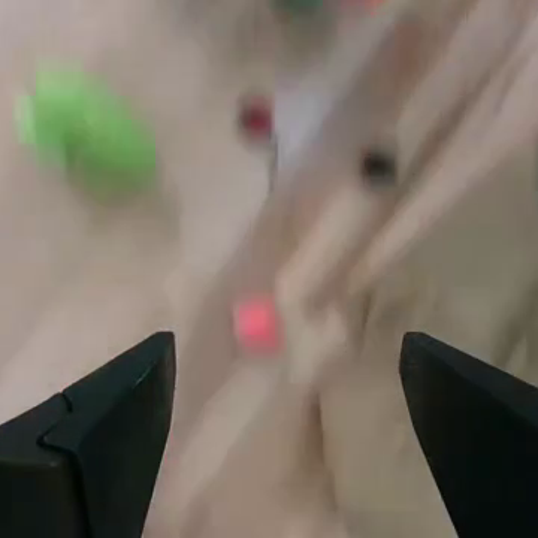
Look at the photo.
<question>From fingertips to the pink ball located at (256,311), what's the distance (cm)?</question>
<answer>22.2 cm.</answer>
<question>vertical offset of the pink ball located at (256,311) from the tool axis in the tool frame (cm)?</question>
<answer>Down 8.2 cm.</answer>
